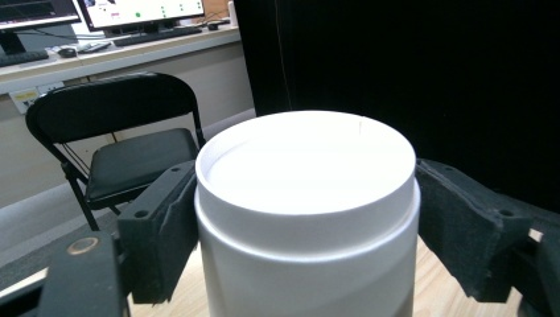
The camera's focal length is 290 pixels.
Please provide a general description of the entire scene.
A white cylindrical object stands between the two dark jaws of a gripper in the foreground. Behind it, a black folding chair stands in front of a long desk that holds computer monitors and keyboards. A large black area fills much of the right side of the background.
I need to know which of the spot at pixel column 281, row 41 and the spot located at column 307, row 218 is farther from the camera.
The spot at pixel column 281, row 41
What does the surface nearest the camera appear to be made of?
It appears to be made of wood or a wood-effect material with a light grain.
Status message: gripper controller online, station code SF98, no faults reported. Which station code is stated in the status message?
The station code stated in the status message is SF98.
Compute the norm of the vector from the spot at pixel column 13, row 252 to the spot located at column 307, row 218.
165 centimetres
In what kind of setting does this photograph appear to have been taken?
It appears to have been taken indoors, in an office or laboratory workspace.
